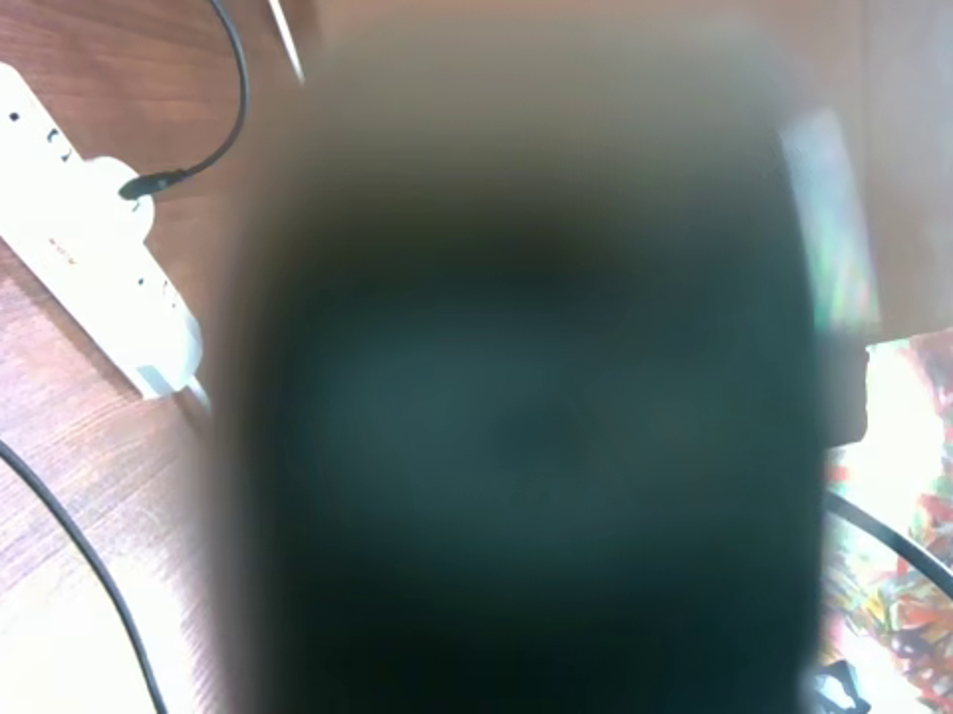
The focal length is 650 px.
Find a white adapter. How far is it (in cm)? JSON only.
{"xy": [40, 191], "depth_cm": 33.6}
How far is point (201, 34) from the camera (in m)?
0.537
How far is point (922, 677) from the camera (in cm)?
301.0
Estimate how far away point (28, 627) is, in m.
0.325
